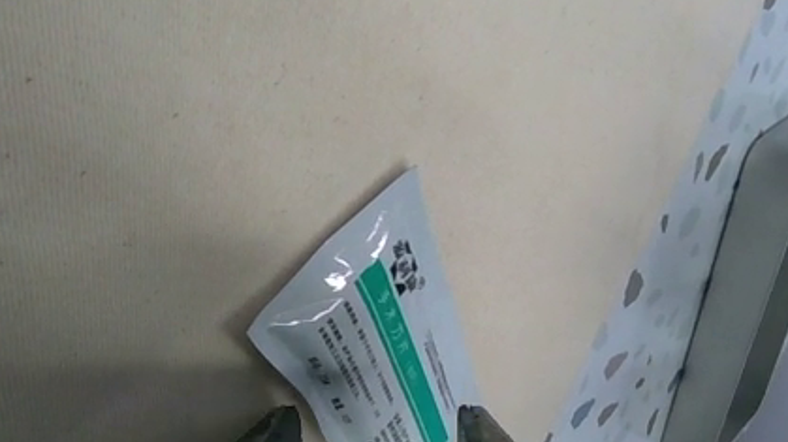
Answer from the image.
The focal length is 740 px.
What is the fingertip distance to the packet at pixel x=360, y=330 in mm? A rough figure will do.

19 mm.

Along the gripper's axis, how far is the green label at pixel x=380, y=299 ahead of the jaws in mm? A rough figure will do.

24 mm.

